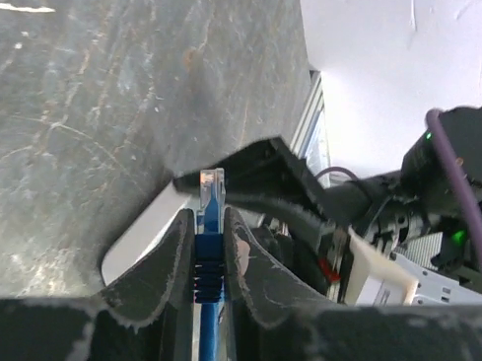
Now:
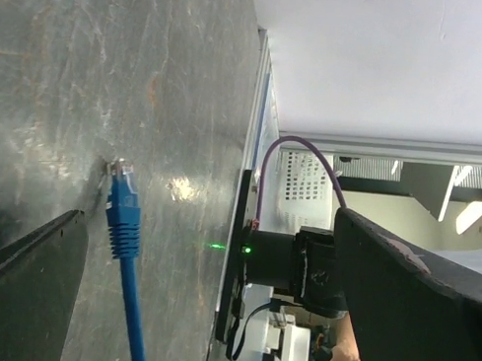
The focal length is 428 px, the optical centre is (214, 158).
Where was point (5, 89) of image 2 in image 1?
[87, 4]
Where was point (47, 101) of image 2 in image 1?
[111, 24]
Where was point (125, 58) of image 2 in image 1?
[169, 26]
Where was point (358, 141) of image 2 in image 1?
hidden
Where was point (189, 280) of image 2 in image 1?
hidden
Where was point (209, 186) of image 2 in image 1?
hidden
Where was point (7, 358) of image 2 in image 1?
on the gripper
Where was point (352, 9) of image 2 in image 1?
[395, 56]
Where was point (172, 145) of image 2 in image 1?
[201, 109]
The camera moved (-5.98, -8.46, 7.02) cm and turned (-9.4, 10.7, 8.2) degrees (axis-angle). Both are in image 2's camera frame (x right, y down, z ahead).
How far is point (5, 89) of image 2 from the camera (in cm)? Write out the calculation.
In image 1: (87, 4)
Lens distortion: small
Without the rotation = (87, 4) rotated by (9.4, -10.7, -8.2) degrees = (-51, -69)
Shift in y = -69 − 89 = -158 px
Pixels from centre = -69 − 158 = -227 px
Depth = (focal length × move down − pixels from centre × move ahead) ÷ shift = (428 × (-8.46) − (-227) × 7.02) ÷ (-158) = (-3620.88 − (-1593.54)) ÷ (-158) = -2027.34 ÷ (-158) = 12.8 cm
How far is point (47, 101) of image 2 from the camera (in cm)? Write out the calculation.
In image 1: (111, 24)
Lens distortion: small
Without the rotation = (111, 24) rotated by (9.4, -10.7, -8.2) degrees = (-16, -46)
Shift in y = -46 − 101 = -147 px
Pixels from centre = -46 − 158 = -204 px
Depth = (focal length × move down − pixels from centre × move ahead) ÷ shift = (428 × (-8.46) − (-204) × 7.02) ÷ (-147) = (-3620.88 − (-1432.08)) ÷ (-147) = -2188.8 ÷ (-147) = 14.9 cm
